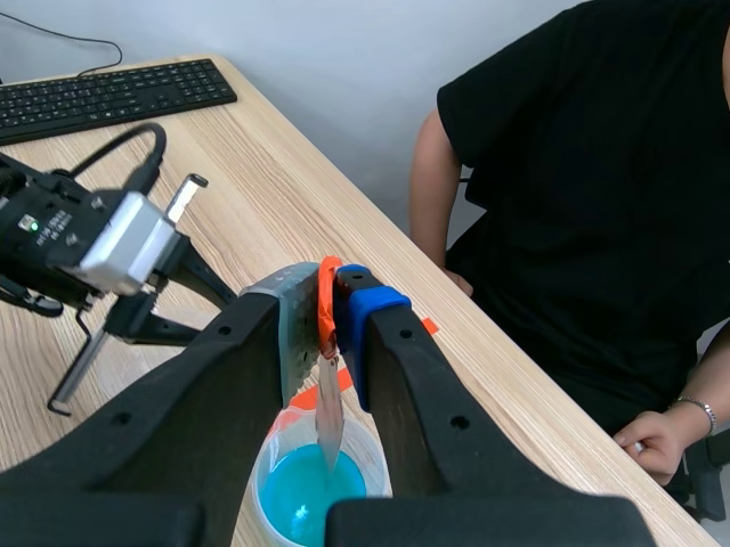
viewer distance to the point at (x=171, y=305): 47 cm
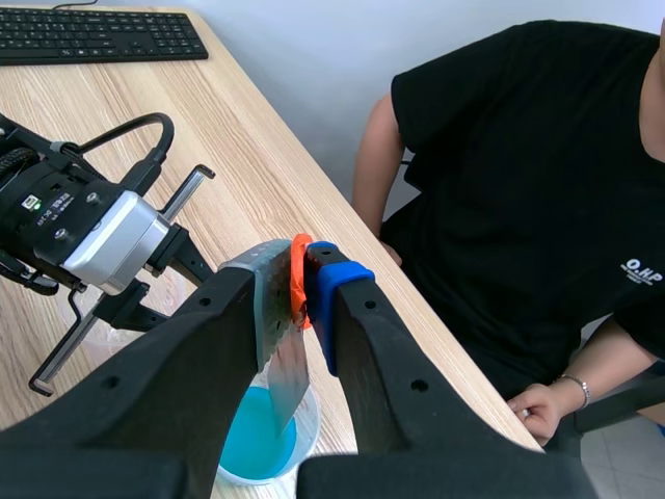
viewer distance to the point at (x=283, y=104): 89 cm
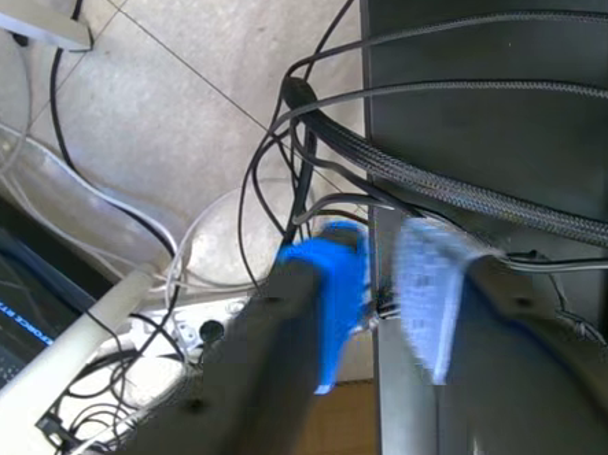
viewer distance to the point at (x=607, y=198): 34 cm
